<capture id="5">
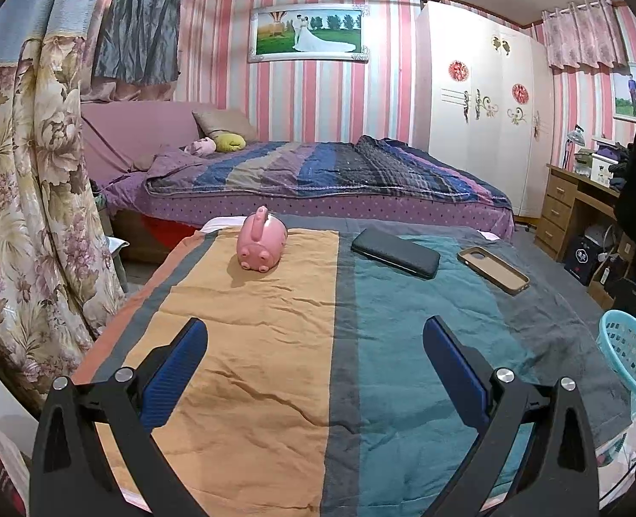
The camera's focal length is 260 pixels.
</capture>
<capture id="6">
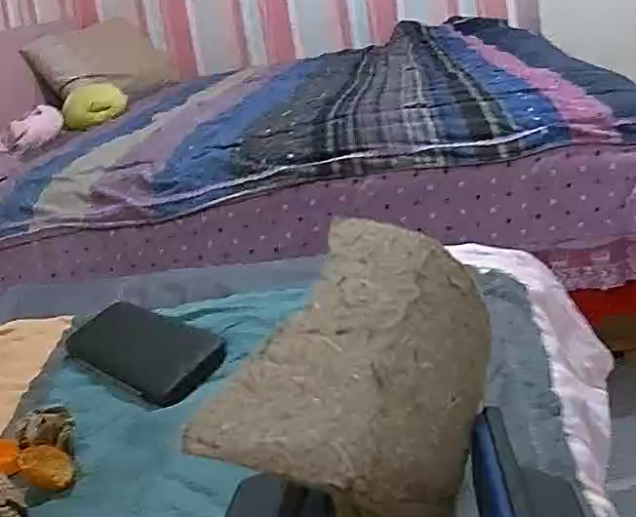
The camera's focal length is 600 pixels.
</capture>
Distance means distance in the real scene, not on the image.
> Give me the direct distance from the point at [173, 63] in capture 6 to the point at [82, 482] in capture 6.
~289.6 cm.
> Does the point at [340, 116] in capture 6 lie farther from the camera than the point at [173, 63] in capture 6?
No.
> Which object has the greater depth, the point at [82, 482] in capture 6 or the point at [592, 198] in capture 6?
The point at [592, 198] in capture 6.
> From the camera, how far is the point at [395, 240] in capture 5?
~46.8 cm.
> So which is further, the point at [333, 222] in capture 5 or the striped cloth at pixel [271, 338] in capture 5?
The point at [333, 222] in capture 5.
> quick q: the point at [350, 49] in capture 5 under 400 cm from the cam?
Yes.
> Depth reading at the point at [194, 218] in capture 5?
~105.0 cm.
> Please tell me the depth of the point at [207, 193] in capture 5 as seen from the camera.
~100.5 cm.
